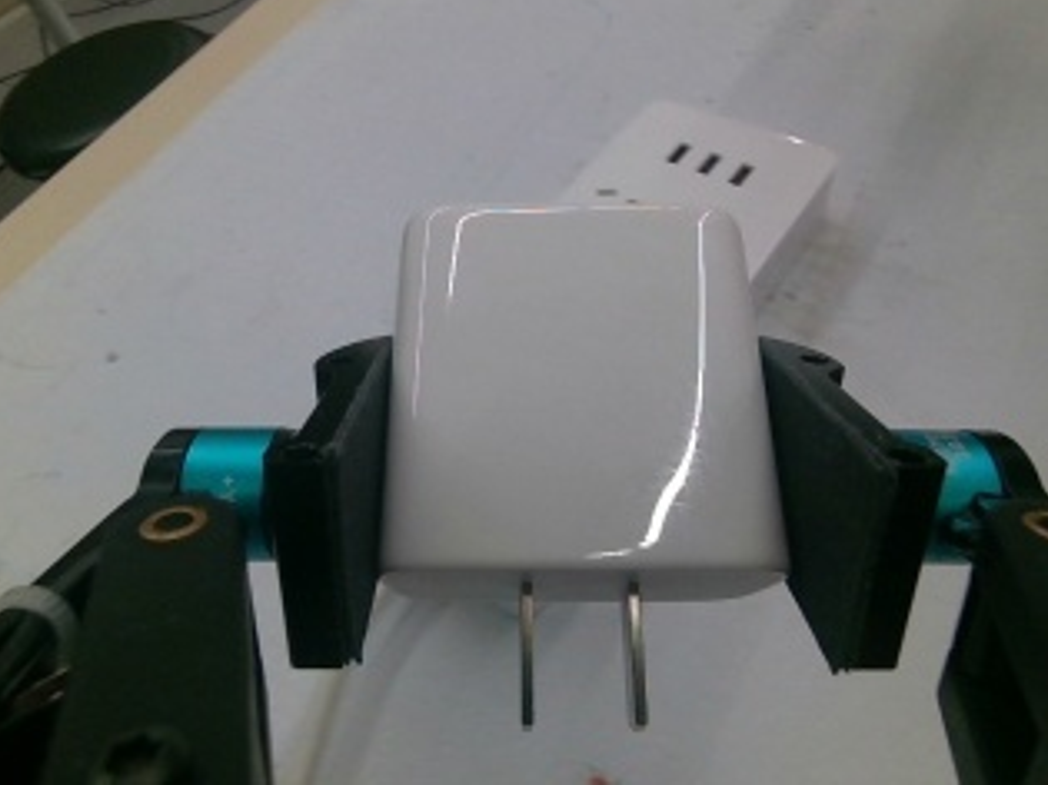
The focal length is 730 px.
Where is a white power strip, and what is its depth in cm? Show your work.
Location: (690, 161)
Opposite edges: (617, 137), (808, 230)
Size in pixels = √((808 − 617)² + (230 − 137)²) = 212 px
True size ≈ 8.8 cm
Distance from the camera = focal length × true size ÷ size in pixels = 730 × 8.8 ÷ 212 = 30.3 cm
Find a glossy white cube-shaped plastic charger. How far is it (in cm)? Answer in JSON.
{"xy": [580, 460], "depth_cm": 8.7}
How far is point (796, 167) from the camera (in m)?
0.282
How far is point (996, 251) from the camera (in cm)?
28.2
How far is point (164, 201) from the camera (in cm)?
38.2
